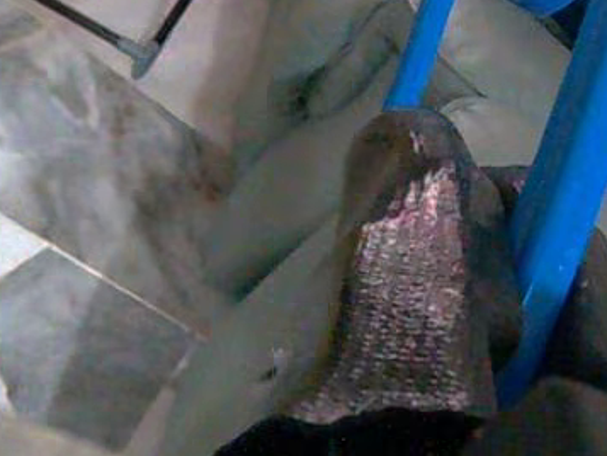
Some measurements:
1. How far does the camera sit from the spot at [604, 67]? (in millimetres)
70
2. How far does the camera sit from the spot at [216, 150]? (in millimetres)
933
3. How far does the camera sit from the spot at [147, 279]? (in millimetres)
889
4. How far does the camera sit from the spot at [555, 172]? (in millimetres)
71
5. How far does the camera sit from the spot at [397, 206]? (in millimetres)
66
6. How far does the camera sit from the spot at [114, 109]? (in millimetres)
887
